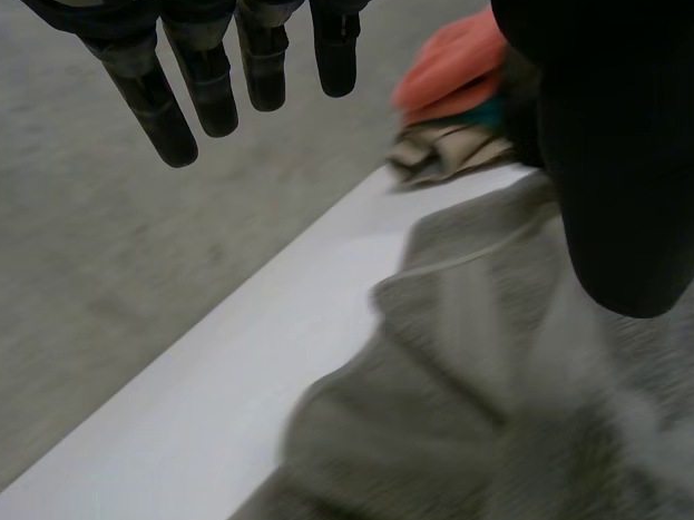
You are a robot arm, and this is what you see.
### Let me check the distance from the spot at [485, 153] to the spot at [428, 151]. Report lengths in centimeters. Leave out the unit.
7.7

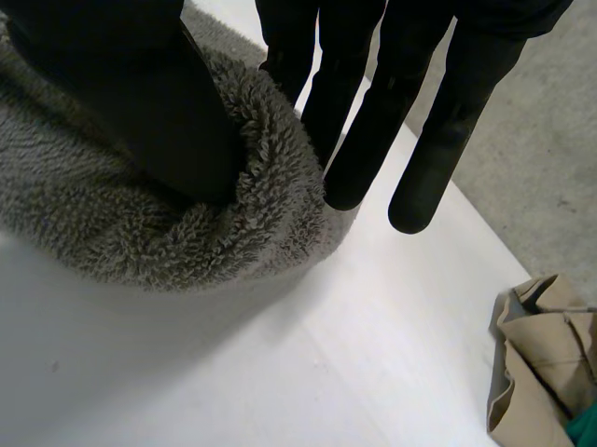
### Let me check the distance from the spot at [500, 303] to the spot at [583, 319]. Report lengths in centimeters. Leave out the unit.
8.3

